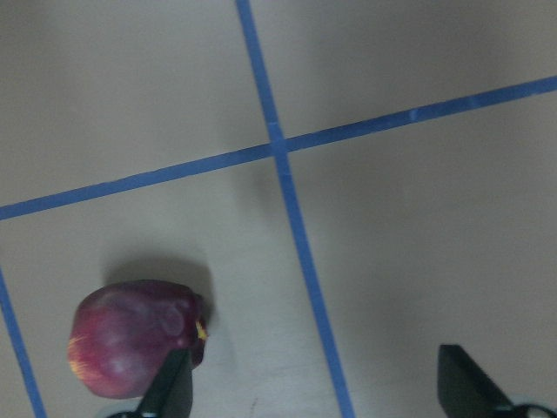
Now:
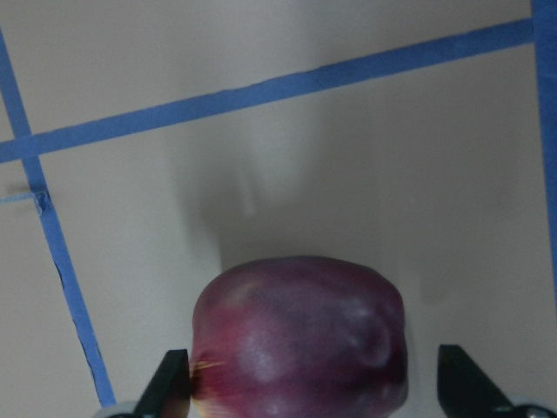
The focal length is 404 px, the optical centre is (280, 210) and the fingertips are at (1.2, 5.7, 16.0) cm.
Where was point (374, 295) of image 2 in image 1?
[175, 297]
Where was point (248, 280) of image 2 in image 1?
[106, 294]
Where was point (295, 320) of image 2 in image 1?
[128, 313]
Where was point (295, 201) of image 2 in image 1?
[149, 248]
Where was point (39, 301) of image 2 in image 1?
out of view
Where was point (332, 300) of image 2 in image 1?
[150, 302]
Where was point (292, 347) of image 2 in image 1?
[126, 326]
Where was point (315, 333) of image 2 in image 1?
[139, 319]
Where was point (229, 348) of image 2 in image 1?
[90, 329]
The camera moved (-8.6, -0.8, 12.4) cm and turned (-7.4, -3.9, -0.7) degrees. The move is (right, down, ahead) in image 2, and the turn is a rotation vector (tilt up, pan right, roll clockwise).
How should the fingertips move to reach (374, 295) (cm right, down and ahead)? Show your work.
In image 1: (175, 297)
Lens distortion: small
With the camera's turn undone = (175, 297) rotated by (7.4, 3.9, 0.7) degrees = (205, 242)
Parallax in x = 205 - 374 = -169 px
Pixels from centre = 205 - 280 = -75 px
Depth = (focal length * move right - pixels from centre * move ahead) / parallax = (404 * (-8.6) - (-75) * 12.4) / (-169) = (-3474.4 - (-930)) / (-169) = -2544.4 / (-169) = 15.1 cm
Right of the camera = (x - centre x) * depth / focal length = (374 - 280) * 15.1 / 404 = 3.5 cm
Down from the camera = (y - centre y) * depth / focal length = (295 - 210) * 15.1 / 404 = 3.2 cm
Offset = (right, down, depth) - fingertips = (3.5, 3.2, 15.1) - (1.2, 5.7, 16.0) = (2.3, -2.5, -0.9) cm
Between the fingers? no
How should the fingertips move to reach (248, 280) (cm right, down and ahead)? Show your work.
In image 1: (106, 294)
Lens distortion: small
With the camera's turn undone = (106, 294) rotated by (7.4, 3.9, 0.7) degrees = (140, 237)
Parallax in x = 140 - 248 = -108 px
Pixels from centre = 140 - 280 = -140 px
Depth = (focal length * move right - pixels from centre * move ahead) / parallax = (404 * (-8.6) - (-140) * 12.4) / (-108) = (-3474.4 - (-1736)) / (-108) = -1738.4 / (-108) = 16.1 cm
Right of the camera = (x - centre x) * depth / focal length = (248 - 280) * 16.1 / 404 = -1.3 cm
Down from the camera = (y - centre y) * depth / focal length = (280 - 210) * 16.1 / 404 = 2.8 cm
Offset = (right, down, depth) - fingertips = (-1.3, 2.8, 16.1) - (1.2, 5.7, 16.0) = (-2.5, -2.9, 0.1) cm
Between the fingers? no
